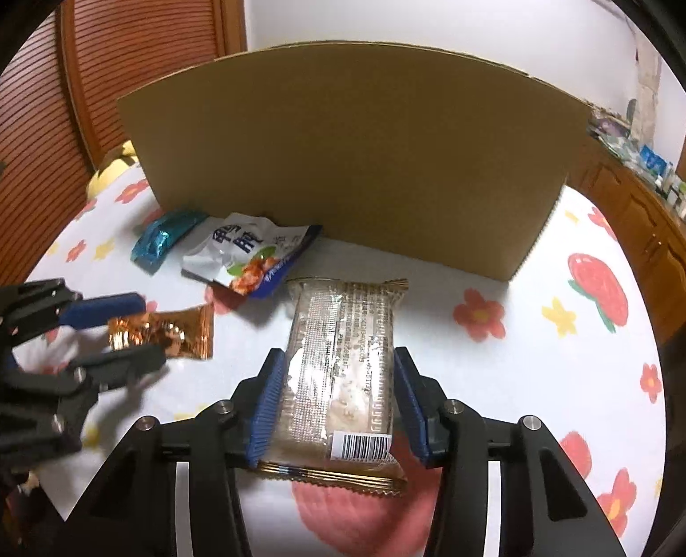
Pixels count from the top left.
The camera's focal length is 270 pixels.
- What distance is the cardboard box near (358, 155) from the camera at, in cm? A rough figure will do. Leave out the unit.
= 12
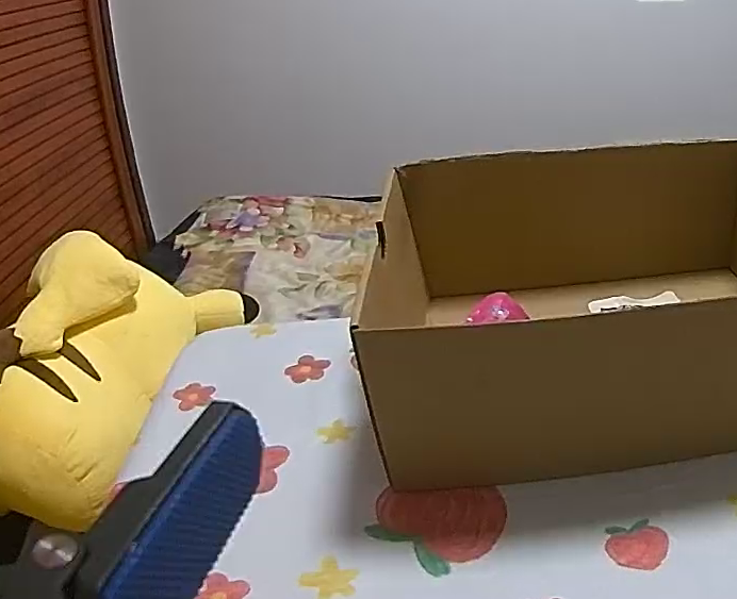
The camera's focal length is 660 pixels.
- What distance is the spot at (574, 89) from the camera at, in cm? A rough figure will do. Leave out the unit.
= 202
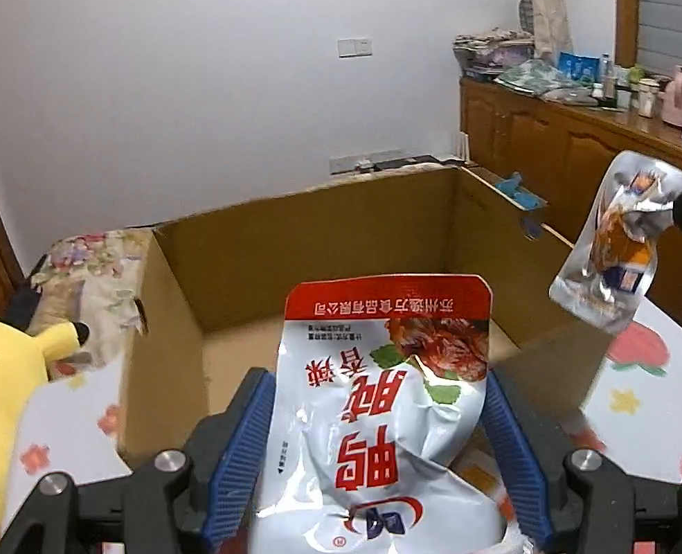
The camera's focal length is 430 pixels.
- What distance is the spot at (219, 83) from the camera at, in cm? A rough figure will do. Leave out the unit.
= 174
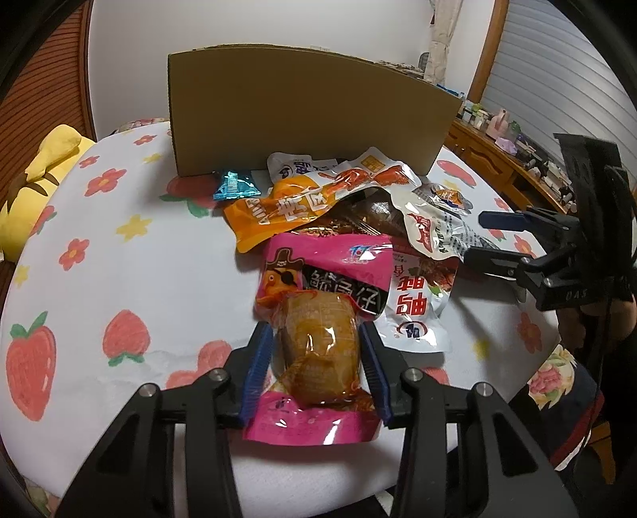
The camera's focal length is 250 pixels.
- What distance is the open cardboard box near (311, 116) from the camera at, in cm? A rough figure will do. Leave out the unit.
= 19
